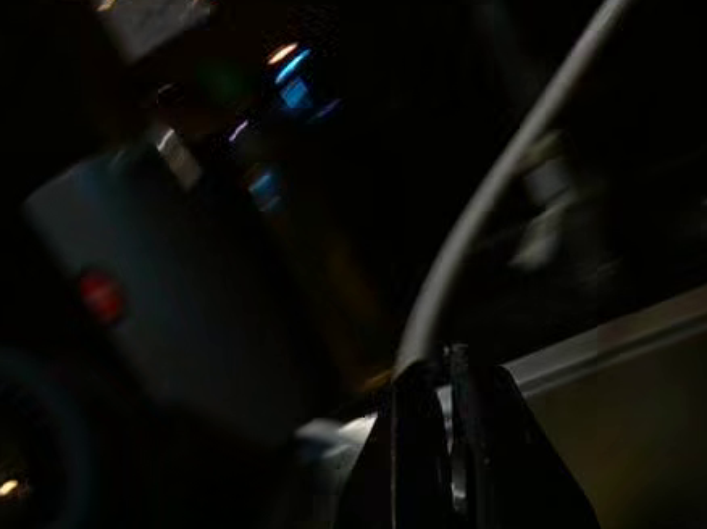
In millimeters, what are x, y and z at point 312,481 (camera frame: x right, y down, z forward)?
(-23, 121, 365)

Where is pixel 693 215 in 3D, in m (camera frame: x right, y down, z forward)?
(0.233, -0.034, 0.436)

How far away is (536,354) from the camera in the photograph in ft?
1.347

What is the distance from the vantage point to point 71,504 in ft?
0.931

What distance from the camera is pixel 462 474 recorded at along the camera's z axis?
0.080 meters

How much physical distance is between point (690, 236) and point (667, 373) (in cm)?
10.7

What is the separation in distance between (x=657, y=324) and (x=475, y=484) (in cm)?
34.3

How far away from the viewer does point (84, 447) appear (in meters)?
0.287

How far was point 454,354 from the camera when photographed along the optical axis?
10.9 cm

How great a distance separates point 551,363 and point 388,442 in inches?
13.32

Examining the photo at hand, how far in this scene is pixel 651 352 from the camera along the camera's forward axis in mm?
377

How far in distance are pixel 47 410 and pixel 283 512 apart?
0.128 meters

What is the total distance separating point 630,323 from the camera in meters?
0.386

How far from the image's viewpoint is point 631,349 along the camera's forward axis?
14.91 inches

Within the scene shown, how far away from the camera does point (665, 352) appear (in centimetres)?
37.6

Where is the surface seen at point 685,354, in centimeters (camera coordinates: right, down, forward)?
(19.6, 5.3, 37.4)
